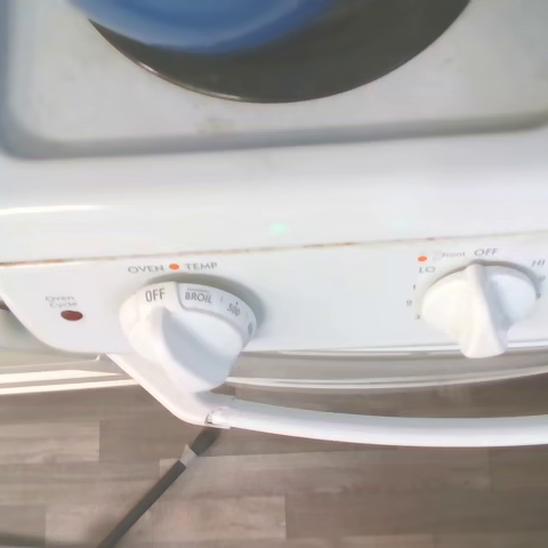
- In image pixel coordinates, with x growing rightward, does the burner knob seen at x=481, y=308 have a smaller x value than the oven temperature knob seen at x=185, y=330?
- no
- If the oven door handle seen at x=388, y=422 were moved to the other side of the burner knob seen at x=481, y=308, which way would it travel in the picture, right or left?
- right
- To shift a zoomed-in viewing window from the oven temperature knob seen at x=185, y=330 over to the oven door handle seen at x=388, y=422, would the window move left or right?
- right
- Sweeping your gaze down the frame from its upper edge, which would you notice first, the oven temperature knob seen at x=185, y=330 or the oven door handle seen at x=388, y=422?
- the oven temperature knob
